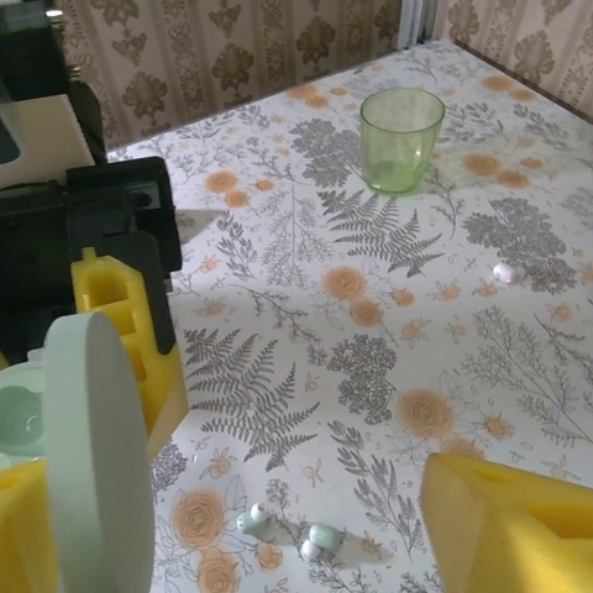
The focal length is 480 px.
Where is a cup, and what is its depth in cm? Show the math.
Position in the image: (402, 138)
Opposite edges: (402, 87), (402, 193)
Apparent size = 193 - 87 = 106 px
Actual size ≈ 11.1 cm
Distance from the camera = focal length · actual size / apparent size = 480 · 11.1 / 106 = 50.3 cm
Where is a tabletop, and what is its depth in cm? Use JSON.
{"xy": [535, 309], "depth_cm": 43.0}
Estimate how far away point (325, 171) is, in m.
0.58
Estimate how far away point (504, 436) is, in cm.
36.6
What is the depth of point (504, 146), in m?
0.57
